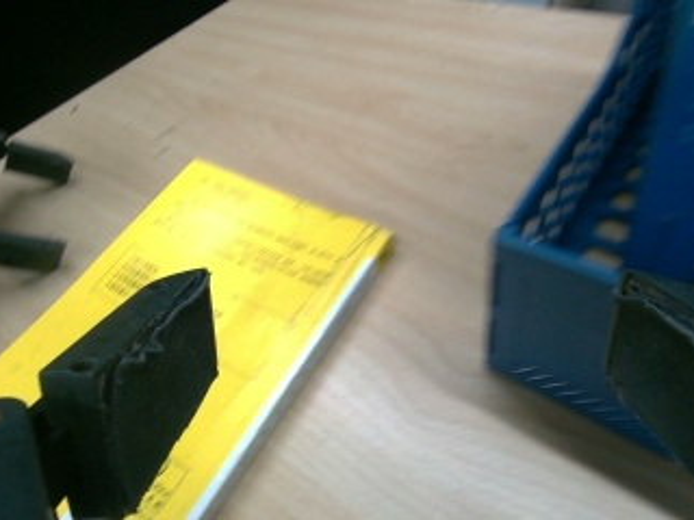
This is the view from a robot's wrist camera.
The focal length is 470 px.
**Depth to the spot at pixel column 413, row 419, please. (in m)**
0.203 metres

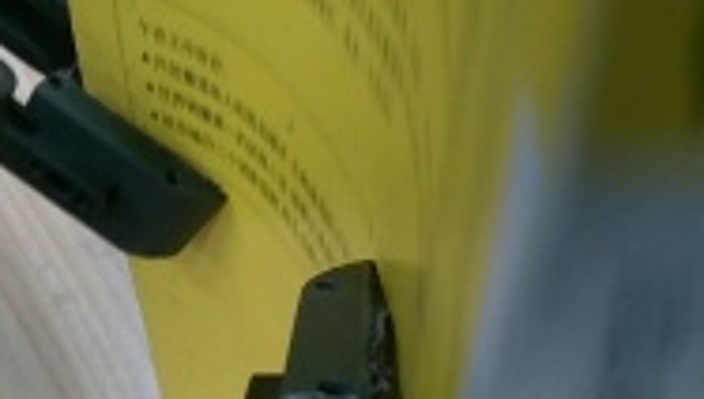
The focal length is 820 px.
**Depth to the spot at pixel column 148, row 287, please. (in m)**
0.217 metres

